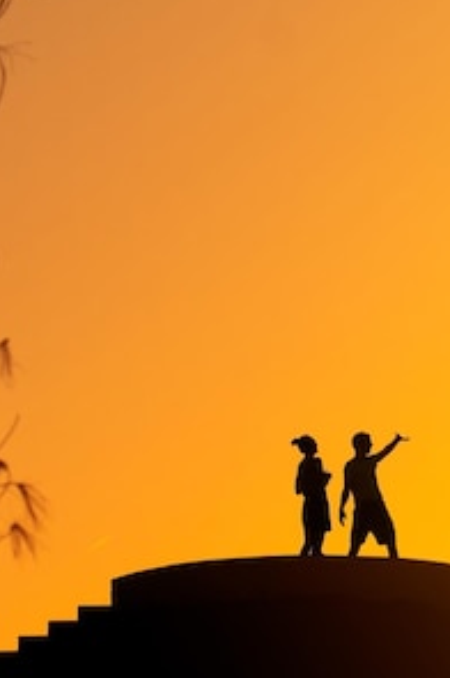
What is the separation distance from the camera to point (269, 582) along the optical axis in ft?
69.2

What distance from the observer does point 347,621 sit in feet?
67.6

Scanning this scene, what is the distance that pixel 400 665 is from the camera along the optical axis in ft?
64.9

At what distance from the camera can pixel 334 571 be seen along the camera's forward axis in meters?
21.2

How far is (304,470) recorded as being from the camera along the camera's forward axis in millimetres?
22013

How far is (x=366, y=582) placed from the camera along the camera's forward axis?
2116 centimetres

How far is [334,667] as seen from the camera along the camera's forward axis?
19572 millimetres

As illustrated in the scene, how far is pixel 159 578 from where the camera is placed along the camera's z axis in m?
21.4
